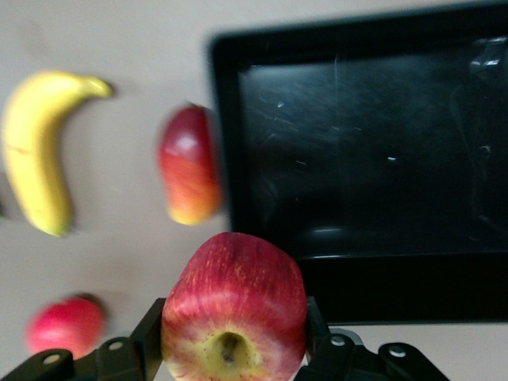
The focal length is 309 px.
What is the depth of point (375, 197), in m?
0.32
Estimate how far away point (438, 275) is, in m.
0.31
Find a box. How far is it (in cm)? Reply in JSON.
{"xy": [361, 171], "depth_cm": 31.5}
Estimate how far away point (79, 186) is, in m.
0.36
